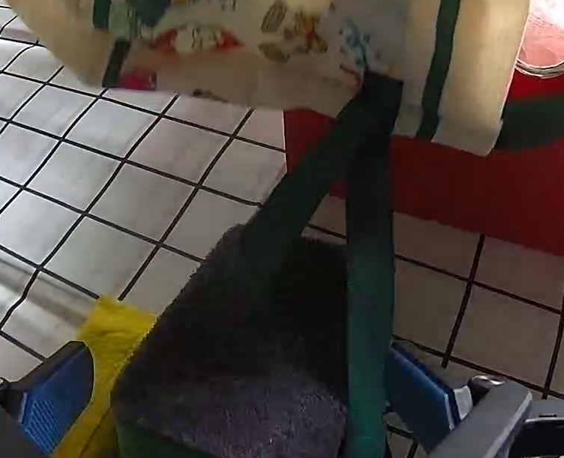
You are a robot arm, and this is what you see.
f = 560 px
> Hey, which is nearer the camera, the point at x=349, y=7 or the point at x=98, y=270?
the point at x=349, y=7
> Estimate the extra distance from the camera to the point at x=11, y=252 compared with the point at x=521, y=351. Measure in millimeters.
35 mm
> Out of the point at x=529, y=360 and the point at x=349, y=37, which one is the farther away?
the point at x=529, y=360
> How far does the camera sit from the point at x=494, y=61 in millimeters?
133 mm
